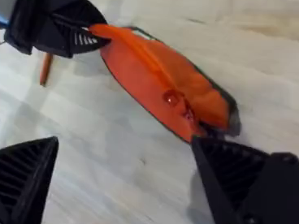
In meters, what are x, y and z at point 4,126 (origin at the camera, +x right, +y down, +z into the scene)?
(-0.288, 0.030, 0.566)

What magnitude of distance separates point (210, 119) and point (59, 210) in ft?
0.95

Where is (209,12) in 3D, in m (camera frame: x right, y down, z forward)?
(0.081, -0.137, 0.422)

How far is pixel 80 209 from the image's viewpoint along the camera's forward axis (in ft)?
1.46

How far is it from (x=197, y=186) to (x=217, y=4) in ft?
0.81

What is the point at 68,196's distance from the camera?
45.9 centimetres

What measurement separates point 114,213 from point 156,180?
80 millimetres

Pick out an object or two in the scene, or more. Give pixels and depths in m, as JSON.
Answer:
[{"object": "bag", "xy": [154, 77], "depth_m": 0.329}]

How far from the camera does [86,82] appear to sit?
0.49 meters

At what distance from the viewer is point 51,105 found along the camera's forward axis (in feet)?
1.71

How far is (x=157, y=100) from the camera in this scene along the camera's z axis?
1.176ft

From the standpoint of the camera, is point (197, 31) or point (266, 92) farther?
point (197, 31)

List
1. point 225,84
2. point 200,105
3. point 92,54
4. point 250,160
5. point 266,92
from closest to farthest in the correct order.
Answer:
point 250,160 → point 200,105 → point 266,92 → point 225,84 → point 92,54

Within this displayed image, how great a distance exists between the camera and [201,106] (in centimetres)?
32.0

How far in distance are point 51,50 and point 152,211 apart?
0.25 meters

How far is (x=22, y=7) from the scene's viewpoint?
1.192ft

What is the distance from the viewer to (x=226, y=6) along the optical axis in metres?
0.41

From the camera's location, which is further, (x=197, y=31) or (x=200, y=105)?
(x=197, y=31)
